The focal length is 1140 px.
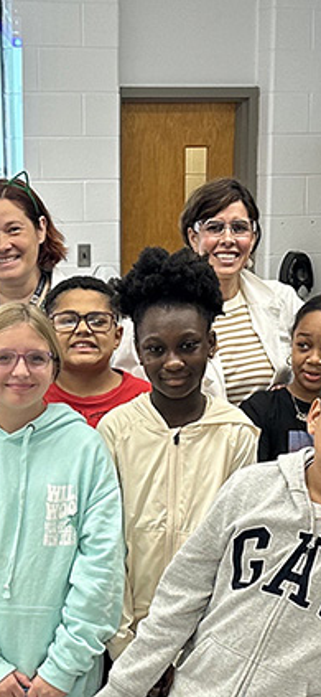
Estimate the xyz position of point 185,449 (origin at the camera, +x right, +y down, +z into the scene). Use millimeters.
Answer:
(46, 188, 2127)

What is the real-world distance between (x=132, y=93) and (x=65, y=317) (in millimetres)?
3860

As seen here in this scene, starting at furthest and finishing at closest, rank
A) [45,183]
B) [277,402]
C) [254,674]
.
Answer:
[45,183]
[277,402]
[254,674]

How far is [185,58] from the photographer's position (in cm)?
613

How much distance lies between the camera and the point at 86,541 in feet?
6.84

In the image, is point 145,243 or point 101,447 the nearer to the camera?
point 101,447

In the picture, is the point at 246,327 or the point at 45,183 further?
the point at 45,183

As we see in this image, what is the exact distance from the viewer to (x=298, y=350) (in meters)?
2.49

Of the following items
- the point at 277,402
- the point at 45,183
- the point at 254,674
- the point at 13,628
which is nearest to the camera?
the point at 254,674

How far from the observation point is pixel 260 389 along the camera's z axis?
2634 mm

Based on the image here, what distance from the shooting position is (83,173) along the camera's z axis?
585 centimetres

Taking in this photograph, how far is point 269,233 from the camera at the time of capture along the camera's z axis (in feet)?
20.6

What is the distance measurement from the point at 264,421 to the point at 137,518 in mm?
450

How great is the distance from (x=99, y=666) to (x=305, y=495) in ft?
2.01

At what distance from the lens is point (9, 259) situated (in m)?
2.71

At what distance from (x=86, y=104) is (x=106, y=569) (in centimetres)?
409

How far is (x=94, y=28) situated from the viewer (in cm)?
576

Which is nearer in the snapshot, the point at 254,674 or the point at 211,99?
the point at 254,674

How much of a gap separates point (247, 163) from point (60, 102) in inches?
46.3

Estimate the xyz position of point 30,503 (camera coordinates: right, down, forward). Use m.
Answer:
(-0.24, 0.28, 2.09)

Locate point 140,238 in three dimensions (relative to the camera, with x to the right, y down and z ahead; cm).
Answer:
(-11, -61, 634)

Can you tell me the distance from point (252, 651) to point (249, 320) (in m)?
1.18

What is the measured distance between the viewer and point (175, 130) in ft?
20.6
